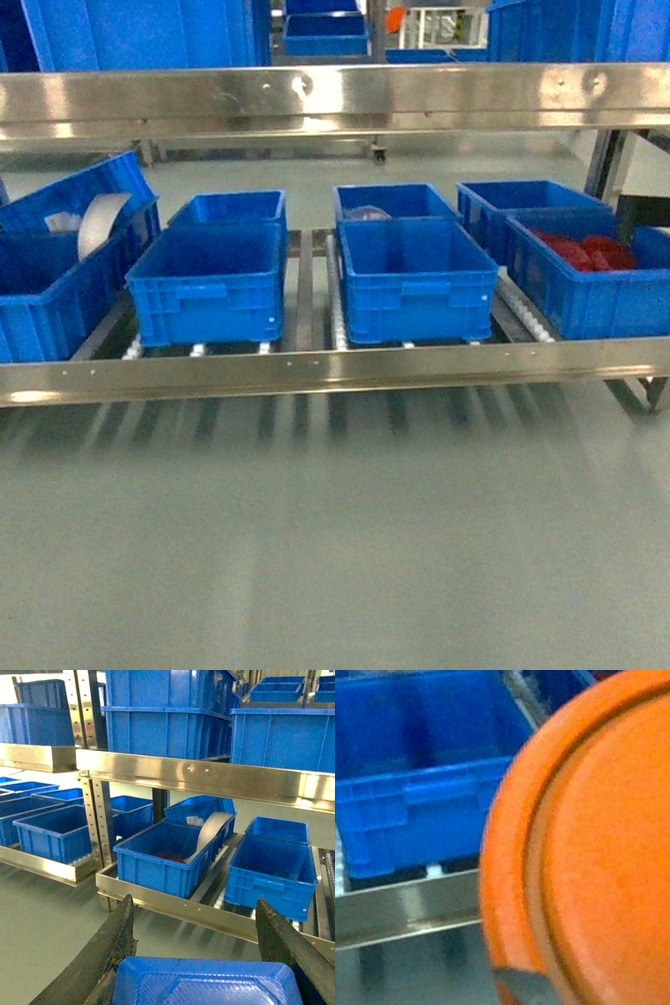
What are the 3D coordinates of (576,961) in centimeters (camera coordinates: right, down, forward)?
(0.7, 1.2, 6.6)

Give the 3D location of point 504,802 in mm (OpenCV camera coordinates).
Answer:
(0, -3, 68)

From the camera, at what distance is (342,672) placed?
1551 millimetres

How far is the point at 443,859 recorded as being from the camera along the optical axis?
1.074 m

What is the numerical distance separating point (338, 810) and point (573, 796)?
952mm

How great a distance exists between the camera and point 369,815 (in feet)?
3.287

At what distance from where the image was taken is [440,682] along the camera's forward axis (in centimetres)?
134.2

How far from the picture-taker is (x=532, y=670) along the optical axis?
1646 millimetres

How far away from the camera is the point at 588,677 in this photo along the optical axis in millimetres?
1259

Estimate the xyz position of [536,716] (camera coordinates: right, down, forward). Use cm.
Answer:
(7.7, -25.8, 150.9)

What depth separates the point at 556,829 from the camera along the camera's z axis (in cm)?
6.7

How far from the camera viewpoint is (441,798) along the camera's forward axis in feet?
3.283

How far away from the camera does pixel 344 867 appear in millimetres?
1101
